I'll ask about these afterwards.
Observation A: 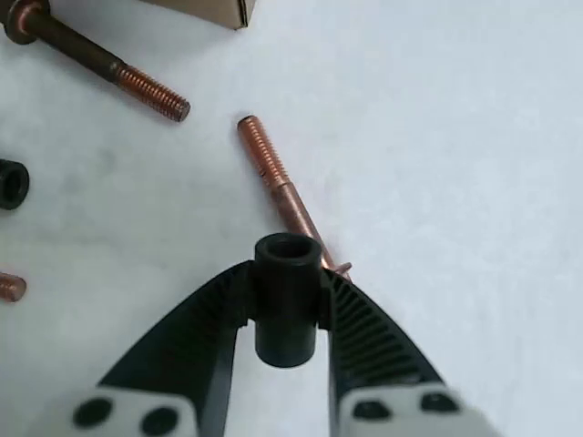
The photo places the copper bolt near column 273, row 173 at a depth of 154 millimeters.
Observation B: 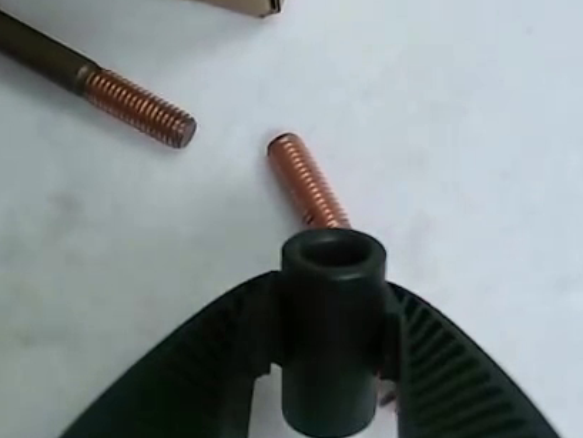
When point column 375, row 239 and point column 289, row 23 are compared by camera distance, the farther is point column 289, row 23.
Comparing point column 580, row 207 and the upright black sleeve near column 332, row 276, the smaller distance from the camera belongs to the upright black sleeve near column 332, row 276.
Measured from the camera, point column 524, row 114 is 163 millimeters away.
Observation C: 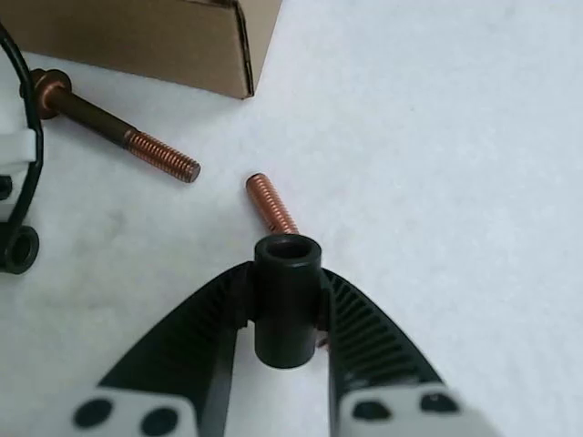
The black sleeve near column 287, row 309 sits 121 millimeters from the camera.
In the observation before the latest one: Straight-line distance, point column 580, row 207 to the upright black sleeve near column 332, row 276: 78 millimeters.
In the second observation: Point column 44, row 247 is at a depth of 164 millimeters.
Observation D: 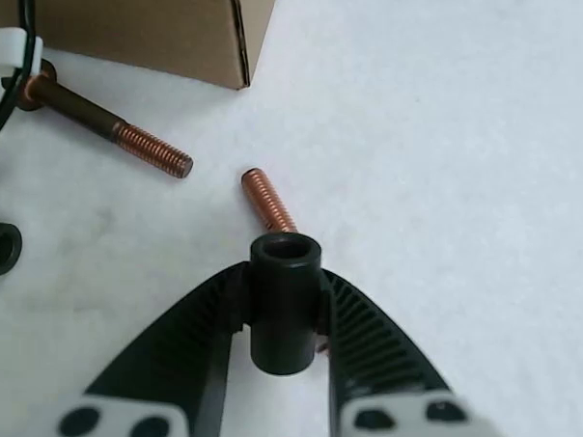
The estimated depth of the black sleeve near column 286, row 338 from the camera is 124 millimeters.
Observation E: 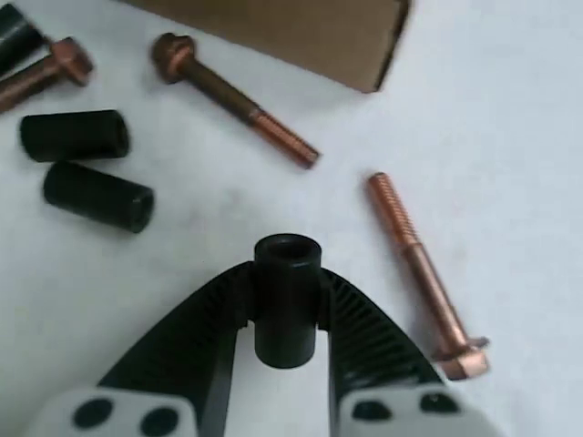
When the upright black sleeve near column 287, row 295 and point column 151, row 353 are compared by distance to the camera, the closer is point column 151, row 353.
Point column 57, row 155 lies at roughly 149 millimeters from the camera.
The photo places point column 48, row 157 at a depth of 150 millimeters.
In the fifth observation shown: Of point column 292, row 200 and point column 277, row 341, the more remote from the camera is point column 292, row 200.
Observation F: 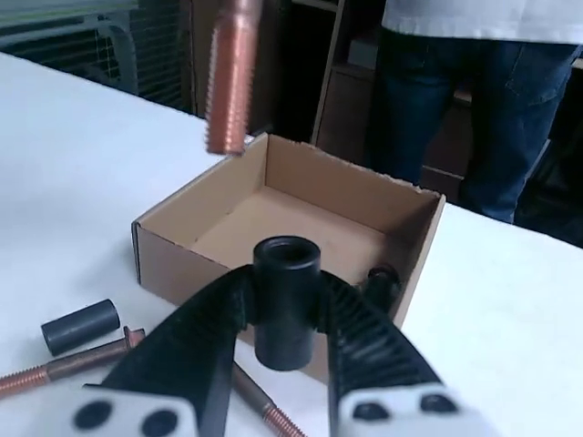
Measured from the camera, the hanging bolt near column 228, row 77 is 92 millimeters away.
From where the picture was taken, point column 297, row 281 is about 128 millimeters away.
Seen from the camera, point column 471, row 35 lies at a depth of 749 millimeters.
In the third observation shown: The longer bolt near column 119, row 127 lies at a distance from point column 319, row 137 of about 78 millimeters.
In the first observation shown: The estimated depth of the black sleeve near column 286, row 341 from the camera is 125 millimeters.
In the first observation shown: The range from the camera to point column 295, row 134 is 161 millimeters.
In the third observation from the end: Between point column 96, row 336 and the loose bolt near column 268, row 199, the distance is 76 millimeters.
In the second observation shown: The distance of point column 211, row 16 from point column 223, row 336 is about 97 millimeters.
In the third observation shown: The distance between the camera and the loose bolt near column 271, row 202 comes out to 155 millimeters.
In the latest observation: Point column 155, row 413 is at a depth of 76 millimeters.
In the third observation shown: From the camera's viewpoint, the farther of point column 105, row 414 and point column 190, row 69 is point column 190, row 69.
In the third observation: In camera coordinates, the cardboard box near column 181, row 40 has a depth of 144 millimeters.
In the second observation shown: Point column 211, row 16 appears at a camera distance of 174 millimeters.
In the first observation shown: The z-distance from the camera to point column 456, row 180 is 163 millimeters.
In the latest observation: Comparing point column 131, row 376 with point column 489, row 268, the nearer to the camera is point column 131, row 376.
